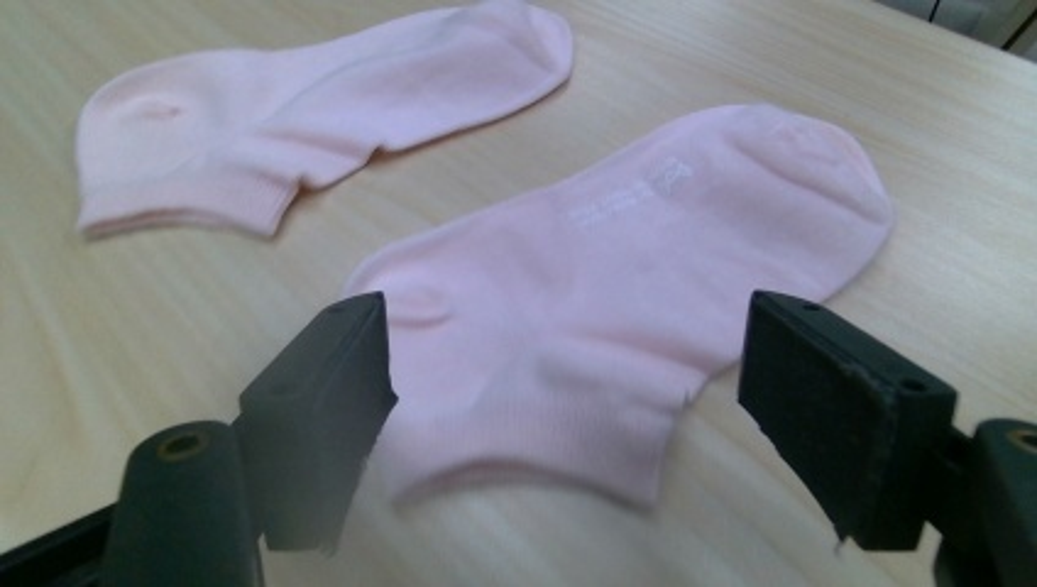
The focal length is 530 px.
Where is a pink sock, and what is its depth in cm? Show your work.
Pixel: (218, 128)
Edge pixels: (81, 171), (558, 84)
Span in pixels = √((558 − 81)² + (171 − 84)²) = 485 px
Real span ≈ 17.0 cm
Distance = focal length × real span / span in pixels = 530 × 17.0 / 485 = 18.6 cm
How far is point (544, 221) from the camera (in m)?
0.17
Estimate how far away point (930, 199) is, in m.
0.18
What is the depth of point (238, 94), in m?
0.20
